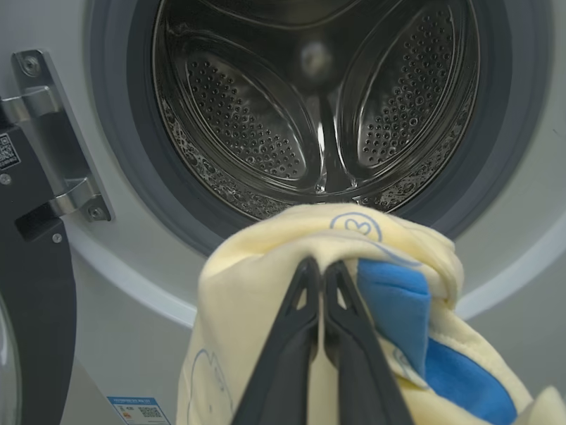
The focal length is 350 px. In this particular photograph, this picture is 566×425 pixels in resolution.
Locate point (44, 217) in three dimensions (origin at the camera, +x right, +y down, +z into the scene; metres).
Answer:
(-0.178, 0.004, 0.275)

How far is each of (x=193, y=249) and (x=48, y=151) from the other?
13.9 cm

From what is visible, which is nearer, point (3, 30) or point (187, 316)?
point (3, 30)

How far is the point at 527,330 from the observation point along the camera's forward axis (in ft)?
1.098

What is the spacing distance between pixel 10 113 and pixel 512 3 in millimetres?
331

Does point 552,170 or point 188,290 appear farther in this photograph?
point 188,290

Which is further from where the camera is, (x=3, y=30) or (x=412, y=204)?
(x=412, y=204)

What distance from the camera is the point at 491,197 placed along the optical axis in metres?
0.279

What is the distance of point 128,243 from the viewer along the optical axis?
0.338 meters

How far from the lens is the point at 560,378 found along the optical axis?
379mm

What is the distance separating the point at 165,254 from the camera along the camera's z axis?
0.342 metres

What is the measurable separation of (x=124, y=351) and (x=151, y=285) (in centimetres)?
9.9

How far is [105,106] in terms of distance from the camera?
0.263 metres

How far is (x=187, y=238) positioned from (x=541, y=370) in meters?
0.426

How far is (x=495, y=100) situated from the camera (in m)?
0.248

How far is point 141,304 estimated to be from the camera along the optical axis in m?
0.351

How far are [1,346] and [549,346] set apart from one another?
47.0 cm

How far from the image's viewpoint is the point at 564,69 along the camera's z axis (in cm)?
22.0

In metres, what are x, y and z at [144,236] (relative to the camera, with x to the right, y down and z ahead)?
(-0.126, 0.022, 0.332)

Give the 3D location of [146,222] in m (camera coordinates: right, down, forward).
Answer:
(-0.122, 0.009, 0.325)

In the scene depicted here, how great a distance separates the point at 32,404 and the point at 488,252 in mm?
392
